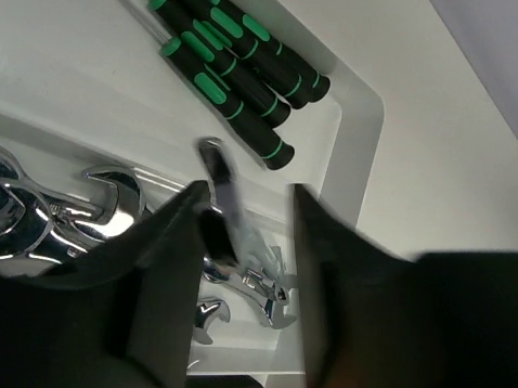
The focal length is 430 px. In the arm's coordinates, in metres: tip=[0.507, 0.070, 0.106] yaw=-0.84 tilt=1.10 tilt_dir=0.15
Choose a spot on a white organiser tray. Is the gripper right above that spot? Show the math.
White organiser tray: pixel (72, 88)
Spot straight below the gripper: (139, 174)
Offset right in the image ≈ -0.031 m
Offset up in the image ≈ 0.039 m
Image right, in the arm's axes = (cos(yaw), sin(yaw)) = (cos(-0.84), sin(-0.84)) = (0.667, -0.745)
Image up, in the arm's axes = (-sin(yaw), cos(yaw)) = (0.745, 0.667)
Move = offset right × image right + offset up × image up = -0.031 × (0.667, -0.745) + 0.039 × (0.745, 0.667) = (0.008, 0.049) m
Target = tip + move = (0.507, 0.070) + (0.008, 0.049) = (0.515, 0.119) m
Length of the move = √(0.008² + 0.049²) = 0.050 m
Lined up (within 0.02 m)? 0.050 ≥ 0.02, so no
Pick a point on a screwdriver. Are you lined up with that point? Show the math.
Screwdriver: pixel (276, 153)
Spot straight below the gripper: (139, 174)
Offset right in the image ≈ 0.078 m
Offset up in the image ≈ 0.008 m
Image right, in the arm's axes = (cos(yaw), sin(yaw)) = (cos(-0.84), sin(-0.84)) = (0.667, -0.745)
Image up, in the arm's axes = (-sin(yaw), cos(yaw)) = (0.745, 0.667)
Move = offset right × image right + offset up × image up = 0.078 × (0.667, -0.745) + 0.008 × (0.745, 0.667) = (0.058, -0.053) m
Target = tip + move = (0.507, 0.070) + (0.058, -0.053) = (0.565, 0.017) m
Length of the move = √(0.058² + (-0.053)²) = 0.079 m
Lined up (within 0.02 m)? 0.079 ≥ 0.02, so no
